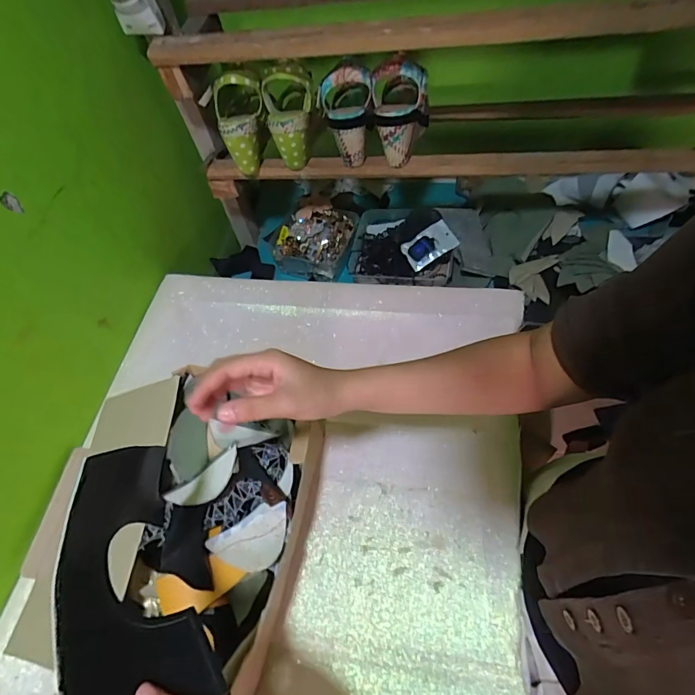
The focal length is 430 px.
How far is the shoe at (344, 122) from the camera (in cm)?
67.1
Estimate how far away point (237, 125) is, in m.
0.665
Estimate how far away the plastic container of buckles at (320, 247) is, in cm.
93.4
